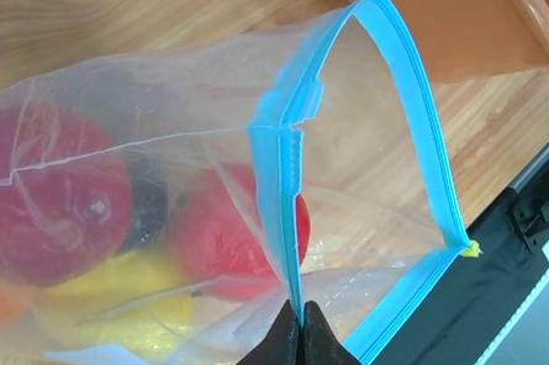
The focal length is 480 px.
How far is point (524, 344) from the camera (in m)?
0.56
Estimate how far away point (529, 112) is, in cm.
52.9
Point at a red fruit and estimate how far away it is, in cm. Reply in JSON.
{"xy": [37, 229], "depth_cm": 24.4}
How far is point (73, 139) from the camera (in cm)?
25.1
